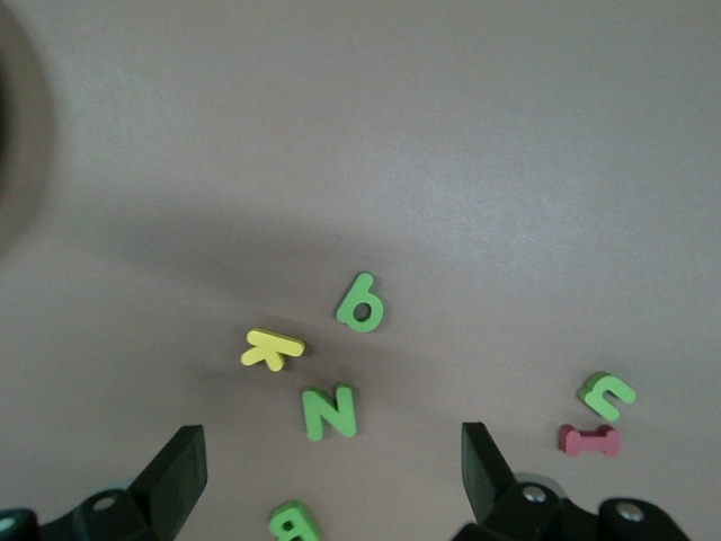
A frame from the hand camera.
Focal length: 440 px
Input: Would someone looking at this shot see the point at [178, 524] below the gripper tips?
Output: Yes.
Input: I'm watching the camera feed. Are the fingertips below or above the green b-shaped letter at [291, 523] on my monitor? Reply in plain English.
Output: The fingertips appear above the green b-shaped letter at [291, 523] in the frame.
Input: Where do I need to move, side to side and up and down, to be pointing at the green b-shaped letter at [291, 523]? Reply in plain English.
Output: 34 millimeters to the left and 111 millimeters down.
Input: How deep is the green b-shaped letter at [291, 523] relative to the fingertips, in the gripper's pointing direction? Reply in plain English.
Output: 98 millimeters.
